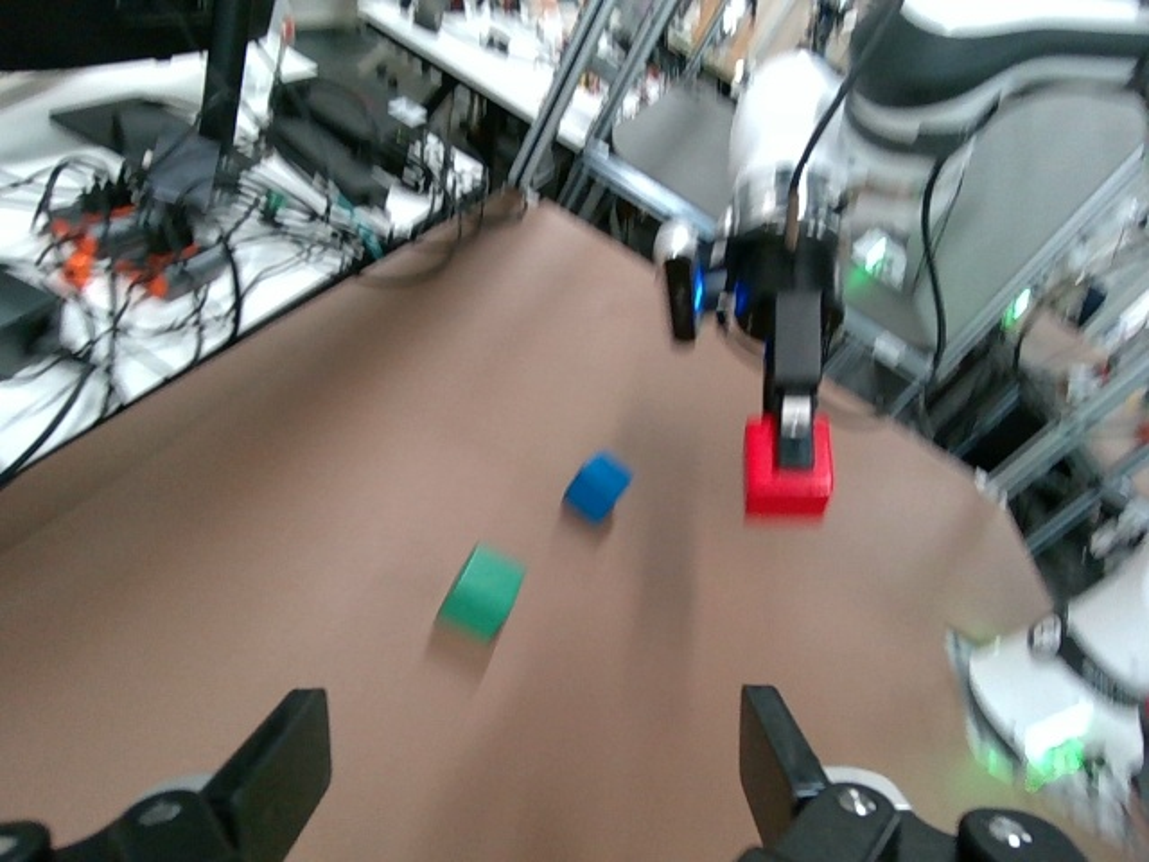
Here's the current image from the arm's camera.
Q: Hit the red block at [776, 492] from its left side, as seen in the image: would it move toward the picture's middle?
A: no
Q: If the picture were mirrored vertically, on which side of the blue block at [600, 483] would the red block at [776, 492] show up, right or left?
A: right
Q: Would the lens need a shorter focus distance for the red block at [776, 492] than for the blue block at [600, 483]?
A: yes
Q: Suppose a lens blur is added that grows stronger with distance from the camera. Which of the blue block at [600, 483] or the red block at [776, 492] would be more blurred?
A: the blue block
